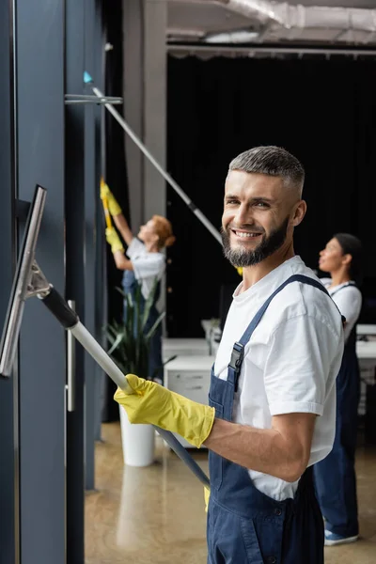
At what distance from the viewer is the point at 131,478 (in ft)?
13.6

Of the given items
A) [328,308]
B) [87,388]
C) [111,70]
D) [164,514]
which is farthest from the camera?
[111,70]

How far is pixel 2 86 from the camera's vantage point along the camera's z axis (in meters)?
1.43

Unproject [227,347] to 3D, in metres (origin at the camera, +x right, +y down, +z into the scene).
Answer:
(0.08, 0.14, 1.56)

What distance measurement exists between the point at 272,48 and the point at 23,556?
5.74 m

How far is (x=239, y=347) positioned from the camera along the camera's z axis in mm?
1456

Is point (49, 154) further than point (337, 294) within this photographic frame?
No

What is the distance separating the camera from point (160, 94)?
6324 mm

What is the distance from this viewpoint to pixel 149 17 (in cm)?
626

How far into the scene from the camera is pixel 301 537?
152cm

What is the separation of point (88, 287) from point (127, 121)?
257 centimetres

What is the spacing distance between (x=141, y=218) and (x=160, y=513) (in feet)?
11.0

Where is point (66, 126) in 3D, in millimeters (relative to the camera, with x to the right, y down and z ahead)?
(-415, -531, 2455)

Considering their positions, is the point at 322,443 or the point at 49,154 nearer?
the point at 322,443

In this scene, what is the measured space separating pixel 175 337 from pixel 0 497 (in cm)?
531

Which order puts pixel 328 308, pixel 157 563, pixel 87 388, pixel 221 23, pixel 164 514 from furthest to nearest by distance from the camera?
1. pixel 221 23
2. pixel 87 388
3. pixel 164 514
4. pixel 157 563
5. pixel 328 308

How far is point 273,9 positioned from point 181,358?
2932 mm

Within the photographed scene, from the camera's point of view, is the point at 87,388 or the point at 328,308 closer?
the point at 328,308

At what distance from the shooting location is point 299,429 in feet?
4.33

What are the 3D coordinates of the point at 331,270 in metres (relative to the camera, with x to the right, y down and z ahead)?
(0.66, -0.05, 3.34)

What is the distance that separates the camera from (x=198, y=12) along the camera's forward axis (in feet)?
23.3

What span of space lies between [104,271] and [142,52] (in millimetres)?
2137

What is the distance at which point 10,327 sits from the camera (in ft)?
3.19
